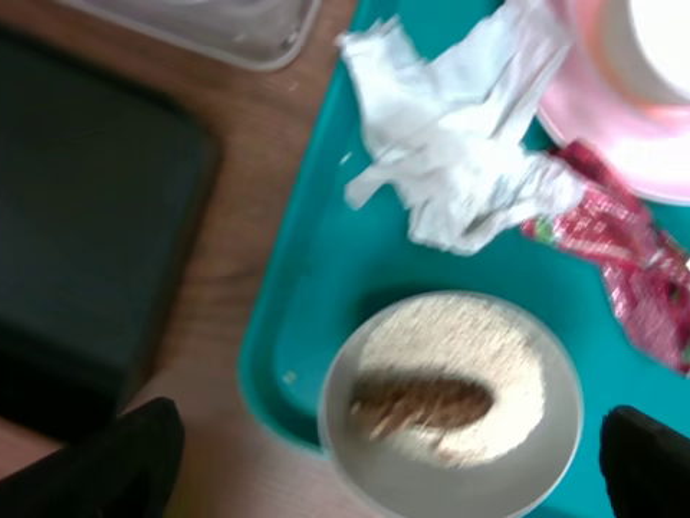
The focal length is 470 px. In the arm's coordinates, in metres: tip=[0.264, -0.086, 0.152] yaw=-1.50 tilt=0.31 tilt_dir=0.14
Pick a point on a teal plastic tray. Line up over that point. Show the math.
Teal plastic tray: at (345, 266)
Spot straight below the gripper: (398, 280)
Gap right in the image ≈ -0.029 m
Gap up in the image ≈ 0.008 m
Image right, in the arm's axes = (cos(yaw), sin(yaw)) = (cos(-1.50), sin(-1.50)) = (0.071, -0.997)
Image up, in the arm's axes = (-sin(yaw), cos(yaw)) = (0.997, 0.071)
Move = gap right · image right + gap up · image up = -0.029 · (0.071, -0.997) + 0.008 · (0.997, 0.071) = (0.006, 0.029) m
Target = tip + move = (0.264, -0.086) + (0.006, 0.029) = (0.270, -0.057) m
Distance to move = √(0.006² + 0.029²) = 0.030 m
Lined up already (within 0.02 m)? 0.030 ≥ 0.02, so no
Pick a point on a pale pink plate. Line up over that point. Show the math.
Pale pink plate: at (687, 164)
Spot straight below the gripper: (398, 280)
Gap right in the image ≈ 0.141 m
Gap up in the image ≈ 0.062 m
Image right, in the arm's axes = (cos(yaw), sin(yaw)) = (cos(-1.50), sin(-1.50)) = (0.071, -0.997)
Image up, in the arm's axes = (-sin(yaw), cos(yaw)) = (0.997, 0.071)
Move = gap right · image right + gap up · image up = 0.141 · (0.071, -0.997) + 0.062 · (0.997, 0.071) = (0.072, -0.136) m
Target = tip + move = (0.264, -0.086) + (0.072, -0.136) = (0.336, -0.222) m
Distance to move = √(0.072² + (-0.136)²) = 0.154 m
Lined up already (within 0.02 m)? 0.154 ≥ 0.02, so no
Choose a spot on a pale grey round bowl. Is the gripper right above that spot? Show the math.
Pale grey round bowl: at (413, 489)
Spot straight below the gripper: (398, 280)
Gap right in the image ≈ 0.010 m
Gap up in the image ≈ -0.104 m
Image right, in the arm's axes = (cos(yaw), sin(yaw)) = (cos(-1.50), sin(-1.50)) = (0.071, -0.997)
Image up, in the arm's axes = (-sin(yaw), cos(yaw)) = (0.997, 0.071)
Move = gap right · image right + gap up · image up = 0.010 · (0.071, -0.997) + (-0.104) · (0.997, 0.071) = (-0.103, -0.017) m
Target = tip + move = (0.264, -0.086) + (-0.103, -0.017) = (0.161, -0.103) m
Distance to move = √((-0.103)² + (-0.017)²) = 0.104 m
Lined up (within 0.02 m)? 0.104 ≥ 0.02, so no
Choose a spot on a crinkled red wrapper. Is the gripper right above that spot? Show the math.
Crinkled red wrapper: at (682, 325)
Spot straight below the gripper: (398, 280)
Gap right in the image ≈ 0.135 m
Gap up in the image ≈ -0.014 m
Image right, in the arm's axes = (cos(yaw), sin(yaw)) = (cos(-1.50), sin(-1.50)) = (0.071, -0.997)
Image up, in the arm's axes = (-sin(yaw), cos(yaw)) = (0.997, 0.071)
Move = gap right · image right + gap up · image up = 0.135 · (0.071, -0.997) + (-0.014) · (0.997, 0.071) = (-0.004, -0.136) m
Target = tip + move = (0.264, -0.086) + (-0.004, -0.136) = (0.260, -0.222) m
Distance to move = √((-0.004)² + (-0.136)²) = 0.136 m
Lined up (within 0.02 m)? 0.136 ≥ 0.02, so no
